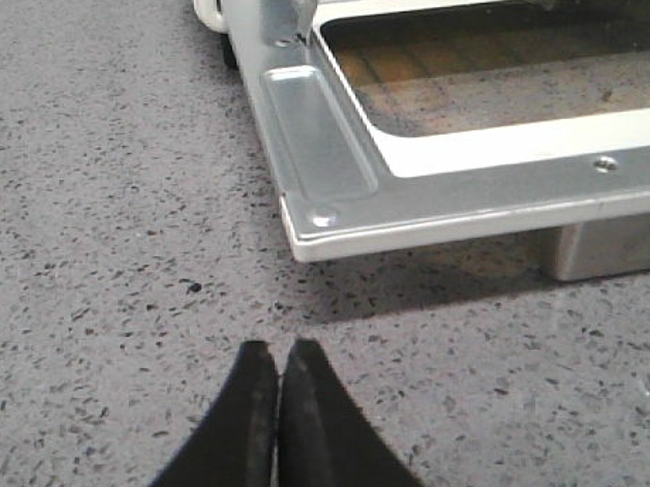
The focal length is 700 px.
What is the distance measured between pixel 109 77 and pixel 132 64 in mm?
15

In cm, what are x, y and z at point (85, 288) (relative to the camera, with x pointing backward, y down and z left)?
(-20.1, 1.3, 7.0)

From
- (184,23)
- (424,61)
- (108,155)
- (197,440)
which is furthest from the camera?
(184,23)

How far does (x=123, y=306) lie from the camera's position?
195 millimetres

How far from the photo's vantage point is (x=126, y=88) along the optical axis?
0.303 metres

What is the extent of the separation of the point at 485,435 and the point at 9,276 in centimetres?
14.1

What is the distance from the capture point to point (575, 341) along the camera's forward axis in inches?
7.03

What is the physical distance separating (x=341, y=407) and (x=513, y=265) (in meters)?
0.121

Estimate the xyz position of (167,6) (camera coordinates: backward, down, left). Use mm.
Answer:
(-385, -135, 89)

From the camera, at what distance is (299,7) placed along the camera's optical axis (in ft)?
0.858

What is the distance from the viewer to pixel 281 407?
0.096m

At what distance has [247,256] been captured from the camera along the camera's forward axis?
8.21 inches

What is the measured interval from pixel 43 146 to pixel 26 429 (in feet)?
0.445

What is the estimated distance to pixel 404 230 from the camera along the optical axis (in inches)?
6.54

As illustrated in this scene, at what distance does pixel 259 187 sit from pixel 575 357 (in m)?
0.113

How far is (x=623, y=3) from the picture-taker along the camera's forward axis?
0.315 m

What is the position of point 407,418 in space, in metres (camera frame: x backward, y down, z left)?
(-0.164, 0.039, -0.018)

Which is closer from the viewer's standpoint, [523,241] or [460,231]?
[460,231]

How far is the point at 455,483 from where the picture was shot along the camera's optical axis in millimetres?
151

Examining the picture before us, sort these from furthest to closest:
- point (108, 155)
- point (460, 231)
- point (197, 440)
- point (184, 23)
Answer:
point (184, 23), point (108, 155), point (460, 231), point (197, 440)

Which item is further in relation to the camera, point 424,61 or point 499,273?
point 424,61

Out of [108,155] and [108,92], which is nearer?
[108,155]

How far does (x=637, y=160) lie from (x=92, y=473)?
153 mm
